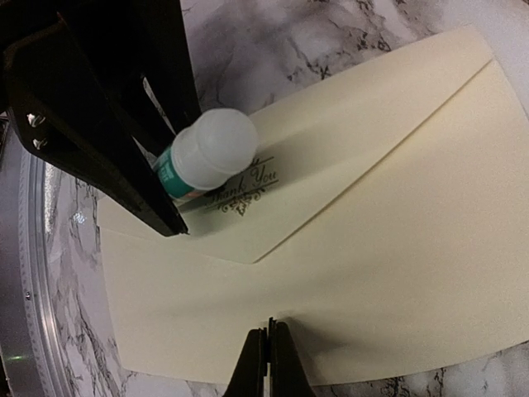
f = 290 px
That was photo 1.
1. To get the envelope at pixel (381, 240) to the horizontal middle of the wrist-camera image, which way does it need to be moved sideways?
left
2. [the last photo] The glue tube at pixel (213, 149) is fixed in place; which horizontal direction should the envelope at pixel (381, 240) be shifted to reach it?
left
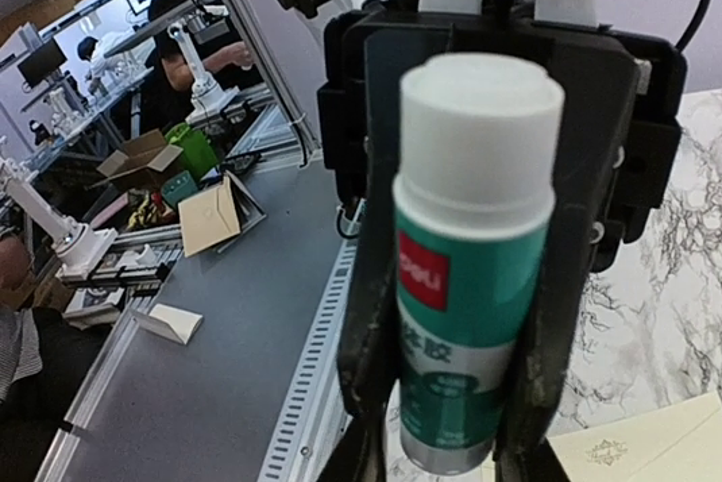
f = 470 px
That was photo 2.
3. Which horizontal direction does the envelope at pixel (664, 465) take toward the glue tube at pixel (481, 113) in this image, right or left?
left
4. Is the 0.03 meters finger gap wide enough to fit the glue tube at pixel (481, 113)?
yes
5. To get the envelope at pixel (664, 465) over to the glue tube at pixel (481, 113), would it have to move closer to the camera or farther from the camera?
closer
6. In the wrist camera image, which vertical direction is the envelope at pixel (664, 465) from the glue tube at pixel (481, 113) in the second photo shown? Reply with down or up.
down
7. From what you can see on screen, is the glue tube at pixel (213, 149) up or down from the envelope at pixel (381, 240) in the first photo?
up
